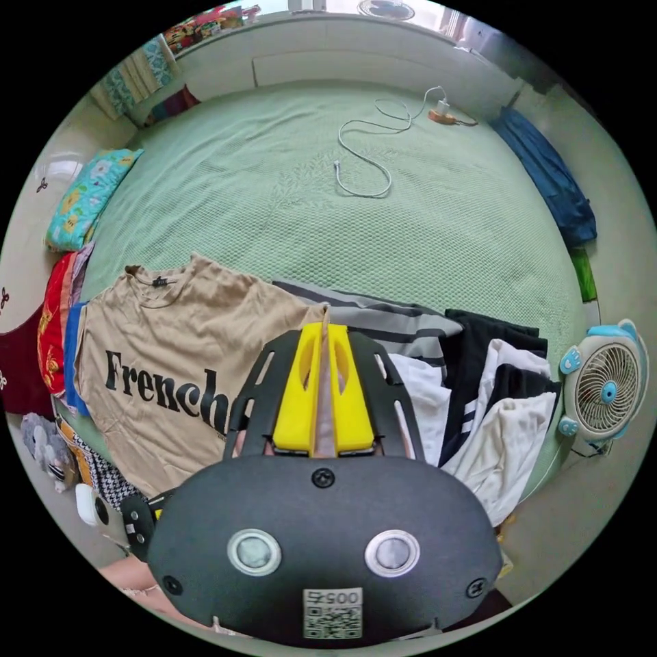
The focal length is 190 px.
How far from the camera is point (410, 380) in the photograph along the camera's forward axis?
0.577ft

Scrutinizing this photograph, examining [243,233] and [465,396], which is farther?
[243,233]

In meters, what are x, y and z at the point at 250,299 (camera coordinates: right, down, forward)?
(-0.106, -0.044, 0.237)

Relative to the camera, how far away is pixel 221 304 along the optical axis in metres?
0.251

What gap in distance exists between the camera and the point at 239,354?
0.221 metres

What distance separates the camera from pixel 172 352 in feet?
0.837

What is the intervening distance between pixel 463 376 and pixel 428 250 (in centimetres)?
20.1

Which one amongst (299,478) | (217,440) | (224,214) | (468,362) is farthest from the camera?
(224,214)

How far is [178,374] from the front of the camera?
254 mm

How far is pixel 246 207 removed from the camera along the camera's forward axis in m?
0.282

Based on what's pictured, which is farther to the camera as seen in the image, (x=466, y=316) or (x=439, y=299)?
(x=439, y=299)

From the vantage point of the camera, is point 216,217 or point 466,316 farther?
point 216,217

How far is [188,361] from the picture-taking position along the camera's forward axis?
0.832 ft

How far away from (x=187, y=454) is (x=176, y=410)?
0.289 feet

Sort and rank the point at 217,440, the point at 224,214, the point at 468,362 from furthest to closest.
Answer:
the point at 224,214, the point at 217,440, the point at 468,362

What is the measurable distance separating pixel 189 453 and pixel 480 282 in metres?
0.595

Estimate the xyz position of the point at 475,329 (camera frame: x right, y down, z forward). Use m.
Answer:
(0.180, -0.004, 0.195)

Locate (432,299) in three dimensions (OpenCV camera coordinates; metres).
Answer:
(0.152, -0.050, 0.256)

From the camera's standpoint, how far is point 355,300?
0.222m

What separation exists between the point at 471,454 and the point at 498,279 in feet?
1.000

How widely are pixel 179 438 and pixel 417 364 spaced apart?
0.399 meters

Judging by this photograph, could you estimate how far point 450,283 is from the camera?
0.260 meters

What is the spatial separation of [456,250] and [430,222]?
68 mm
